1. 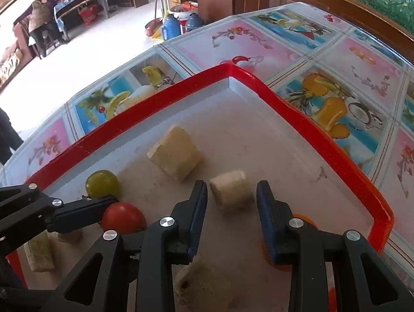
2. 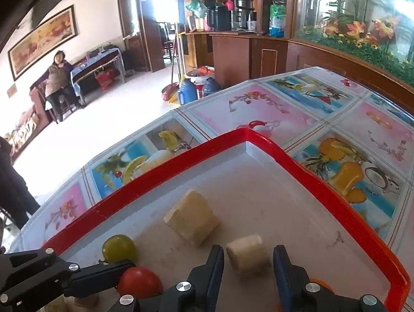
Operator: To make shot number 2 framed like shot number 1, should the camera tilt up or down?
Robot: down
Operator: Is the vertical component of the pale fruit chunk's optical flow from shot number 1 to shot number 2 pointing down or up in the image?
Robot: down
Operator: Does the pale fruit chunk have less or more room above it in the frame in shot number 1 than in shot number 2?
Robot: less
